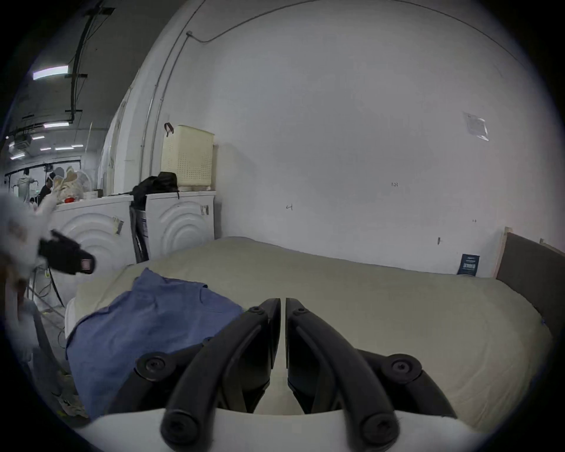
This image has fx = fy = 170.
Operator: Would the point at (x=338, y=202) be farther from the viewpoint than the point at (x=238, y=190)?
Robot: No
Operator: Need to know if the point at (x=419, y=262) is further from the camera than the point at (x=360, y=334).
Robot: Yes
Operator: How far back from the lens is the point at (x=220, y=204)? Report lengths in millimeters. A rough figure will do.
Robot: 1352
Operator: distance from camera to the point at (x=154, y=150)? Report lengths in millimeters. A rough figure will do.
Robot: 1302
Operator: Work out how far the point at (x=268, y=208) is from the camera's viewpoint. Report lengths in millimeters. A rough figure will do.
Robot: 1158
